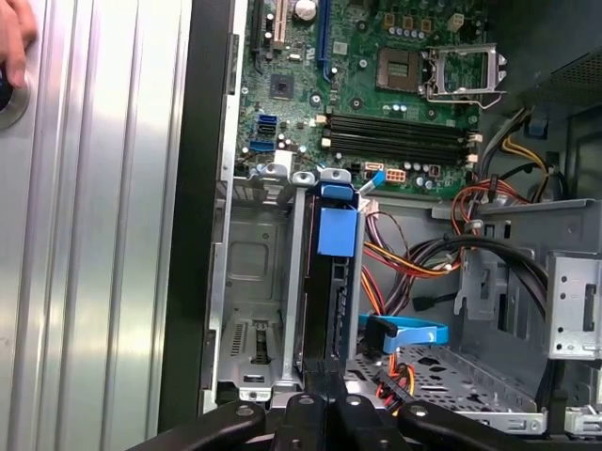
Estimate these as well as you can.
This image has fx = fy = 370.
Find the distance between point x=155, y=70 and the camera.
Roughly 35.0 cm from the viewpoint.
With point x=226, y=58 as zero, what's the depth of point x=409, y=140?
16.8 cm behind.
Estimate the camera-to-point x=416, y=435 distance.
I'd say 10.0 cm.
